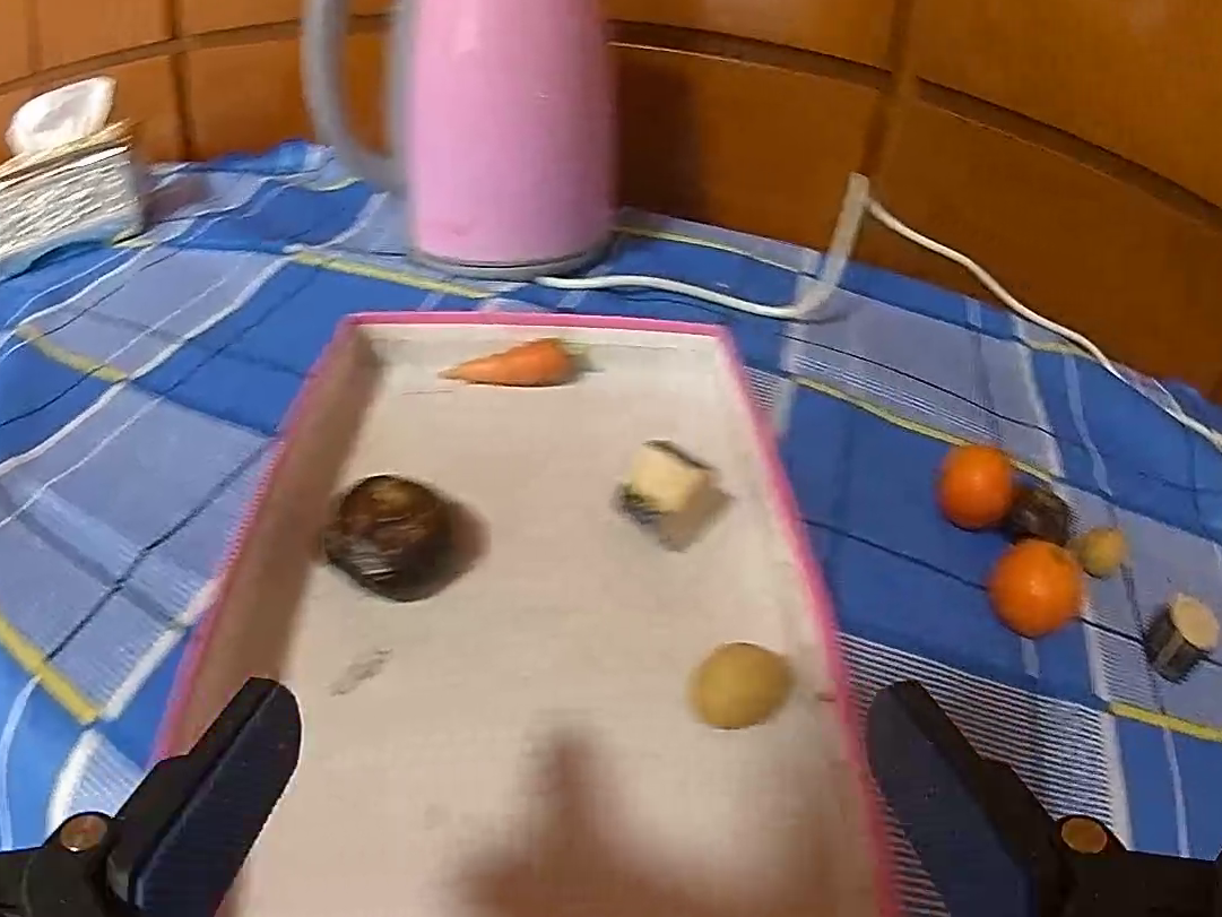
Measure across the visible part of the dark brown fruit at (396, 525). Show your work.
Real size ≈ 4.0 cm
Edge pixels: (368, 589), (416, 483)
Size in the image = √((416 - 368)² + (589 - 483)²) = 116 px
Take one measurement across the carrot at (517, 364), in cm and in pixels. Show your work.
Real size ≈ 6.7 cm
Edge pixels: (441, 373), (576, 358)
Size in the image = √((576 - 441)² + (373 - 358)²) = 136 px
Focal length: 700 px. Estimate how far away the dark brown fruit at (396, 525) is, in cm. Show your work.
Distance from the camera = focal length · real size / size in the image = 700 · 4.0 / 116 = 24.1 cm
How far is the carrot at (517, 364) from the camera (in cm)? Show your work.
Distance from the camera = focal length · real size / size in the image = 700 · 6.7 / 136 = 34.5 cm
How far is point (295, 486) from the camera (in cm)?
25.7
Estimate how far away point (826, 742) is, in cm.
18.5
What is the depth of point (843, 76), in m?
0.446
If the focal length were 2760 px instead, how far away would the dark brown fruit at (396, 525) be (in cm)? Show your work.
Distance from the camera = focal length · real size / size in the image = 2760 · 4.0 / 116 = 95.2 cm
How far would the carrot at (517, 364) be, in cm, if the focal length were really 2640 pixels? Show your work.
Distance from the camera = focal length · real size / size in the image = 2640 · 6.7 / 136 = 130.1 cm
